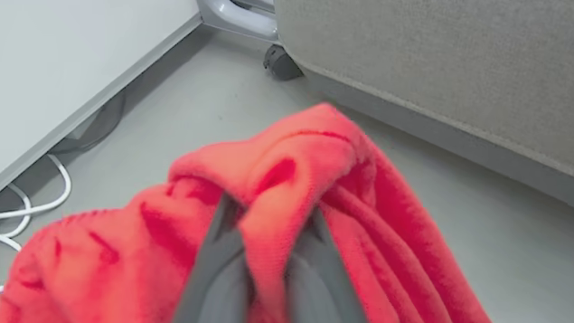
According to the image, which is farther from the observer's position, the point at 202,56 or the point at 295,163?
the point at 202,56

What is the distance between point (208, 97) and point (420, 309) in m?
0.630

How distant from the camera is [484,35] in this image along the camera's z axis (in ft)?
1.176

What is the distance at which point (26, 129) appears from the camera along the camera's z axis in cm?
56.0

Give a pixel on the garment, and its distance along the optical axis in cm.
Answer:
(89,301), 8.8 cm

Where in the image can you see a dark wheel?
(284, 64)

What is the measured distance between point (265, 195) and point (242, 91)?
2.102 ft

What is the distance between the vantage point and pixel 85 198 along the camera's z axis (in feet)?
2.019

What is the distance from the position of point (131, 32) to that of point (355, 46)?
0.348 meters

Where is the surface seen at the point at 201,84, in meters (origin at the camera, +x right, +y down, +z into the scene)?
(-0.143, -0.129, 0.733)

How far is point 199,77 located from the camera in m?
0.746

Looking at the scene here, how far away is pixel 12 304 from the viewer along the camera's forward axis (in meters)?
0.095

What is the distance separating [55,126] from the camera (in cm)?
59.2

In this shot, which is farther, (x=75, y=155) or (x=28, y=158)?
(x=75, y=155)

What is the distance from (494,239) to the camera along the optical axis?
0.498 metres

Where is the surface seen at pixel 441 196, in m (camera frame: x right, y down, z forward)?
(0.187, 0.042, 0.539)

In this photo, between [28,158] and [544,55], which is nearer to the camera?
[544,55]

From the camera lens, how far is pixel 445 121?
454 millimetres

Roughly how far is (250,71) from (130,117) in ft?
0.686
